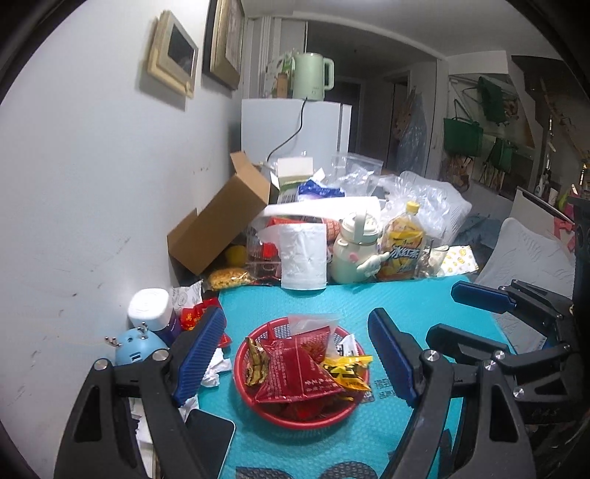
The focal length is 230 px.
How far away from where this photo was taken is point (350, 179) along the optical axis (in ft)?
2.27

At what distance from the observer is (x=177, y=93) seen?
0.39 meters

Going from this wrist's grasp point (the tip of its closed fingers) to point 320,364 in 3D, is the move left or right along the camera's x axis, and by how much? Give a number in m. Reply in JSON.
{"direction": "right", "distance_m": 0.033}

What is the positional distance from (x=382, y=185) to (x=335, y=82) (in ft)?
10.93

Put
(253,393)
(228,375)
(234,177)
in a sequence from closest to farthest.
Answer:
(253,393), (228,375), (234,177)

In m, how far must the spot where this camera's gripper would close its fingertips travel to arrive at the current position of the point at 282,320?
0.22

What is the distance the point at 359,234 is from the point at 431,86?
6.908ft

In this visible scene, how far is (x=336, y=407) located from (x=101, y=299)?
0.33 meters

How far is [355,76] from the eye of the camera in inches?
110.30

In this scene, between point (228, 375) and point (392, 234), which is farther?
point (392, 234)

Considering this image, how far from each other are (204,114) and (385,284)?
0.73m

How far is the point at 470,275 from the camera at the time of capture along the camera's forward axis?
50.4 centimetres

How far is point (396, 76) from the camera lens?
200.6cm

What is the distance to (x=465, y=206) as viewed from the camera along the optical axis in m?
0.58

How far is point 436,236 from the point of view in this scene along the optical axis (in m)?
0.66

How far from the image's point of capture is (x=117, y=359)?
20.1cm

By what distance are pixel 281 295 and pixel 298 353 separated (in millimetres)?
218

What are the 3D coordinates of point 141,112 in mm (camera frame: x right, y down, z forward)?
(-262, -237, 272)

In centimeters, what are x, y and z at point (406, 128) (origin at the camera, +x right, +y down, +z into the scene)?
(115.9, -124.9, 187.7)

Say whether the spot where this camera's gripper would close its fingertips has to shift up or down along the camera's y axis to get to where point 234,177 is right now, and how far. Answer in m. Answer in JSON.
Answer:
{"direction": "up", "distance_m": 0.166}

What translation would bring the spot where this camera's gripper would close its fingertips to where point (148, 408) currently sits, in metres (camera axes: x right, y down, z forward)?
(-0.046, 0.016, -0.083)

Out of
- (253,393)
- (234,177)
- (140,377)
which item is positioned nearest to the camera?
(140,377)

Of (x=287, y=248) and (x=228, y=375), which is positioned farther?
(x=287, y=248)

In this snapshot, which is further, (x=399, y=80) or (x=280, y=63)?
(x=399, y=80)

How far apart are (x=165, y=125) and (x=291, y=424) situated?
0.56 meters

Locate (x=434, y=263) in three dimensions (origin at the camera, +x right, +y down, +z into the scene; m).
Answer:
(0.354, 0.035, 0.492)

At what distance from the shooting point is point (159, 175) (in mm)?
385
